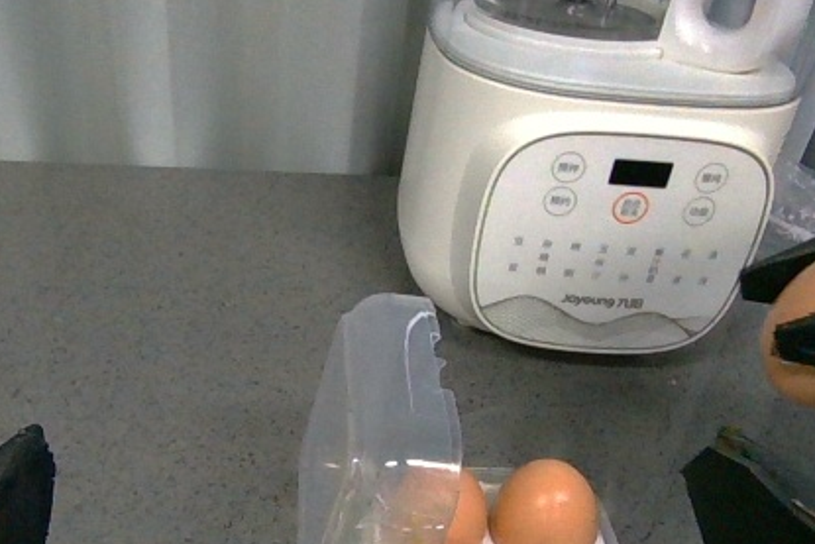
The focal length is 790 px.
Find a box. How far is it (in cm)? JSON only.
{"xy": [383, 425], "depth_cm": 22.5}
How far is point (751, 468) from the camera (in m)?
0.09
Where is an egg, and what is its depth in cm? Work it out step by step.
Position in the image: (544, 519)
Opposite edges: (498, 500), (597, 533)
Apparent size = √((597 − 498)² + (533 − 500)²) = 104 px
Real size ≈ 4.0 cm
Depth = focal length × real size / apparent size = 790 × 4.0 / 104 = 30.4 cm
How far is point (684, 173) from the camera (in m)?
0.40
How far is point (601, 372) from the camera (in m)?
0.49
